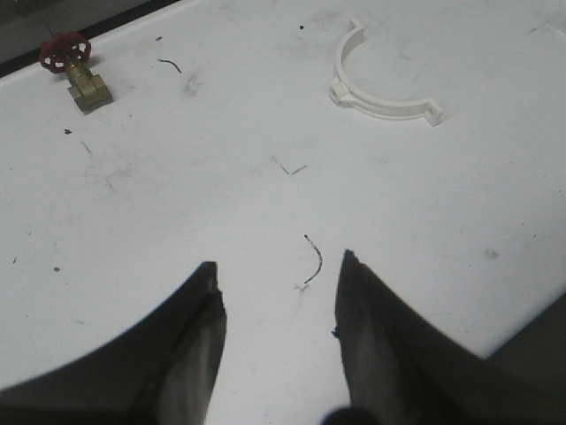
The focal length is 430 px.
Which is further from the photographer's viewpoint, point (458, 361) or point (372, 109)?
point (372, 109)

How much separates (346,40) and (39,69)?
0.33 meters

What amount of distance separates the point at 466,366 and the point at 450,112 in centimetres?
39.0

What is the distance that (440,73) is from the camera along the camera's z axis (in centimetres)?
44.9

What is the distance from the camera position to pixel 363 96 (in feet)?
1.36

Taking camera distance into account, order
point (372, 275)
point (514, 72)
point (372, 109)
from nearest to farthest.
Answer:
1. point (372, 275)
2. point (372, 109)
3. point (514, 72)

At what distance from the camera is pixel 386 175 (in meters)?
0.39

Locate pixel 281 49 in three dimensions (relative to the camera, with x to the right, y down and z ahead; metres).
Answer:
(-0.002, -0.157, 0.475)

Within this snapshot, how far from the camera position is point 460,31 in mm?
478

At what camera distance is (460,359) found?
0.07m

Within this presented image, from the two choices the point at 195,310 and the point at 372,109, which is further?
the point at 372,109

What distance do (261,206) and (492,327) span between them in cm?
20.2

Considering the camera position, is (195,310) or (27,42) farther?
(27,42)

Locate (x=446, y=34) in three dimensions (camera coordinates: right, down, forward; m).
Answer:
(0.177, -0.173, 0.477)

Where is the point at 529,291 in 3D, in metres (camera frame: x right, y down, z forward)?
(0.187, 0.075, 0.333)

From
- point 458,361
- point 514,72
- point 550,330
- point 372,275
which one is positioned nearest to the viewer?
point 458,361

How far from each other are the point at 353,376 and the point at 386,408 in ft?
0.07

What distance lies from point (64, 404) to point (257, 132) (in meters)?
0.37

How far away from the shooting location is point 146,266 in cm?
35.6

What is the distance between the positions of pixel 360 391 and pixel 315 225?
27.1 centimetres

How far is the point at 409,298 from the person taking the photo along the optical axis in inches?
13.16

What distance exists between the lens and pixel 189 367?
0.08 metres

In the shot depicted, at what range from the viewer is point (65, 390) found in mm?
61
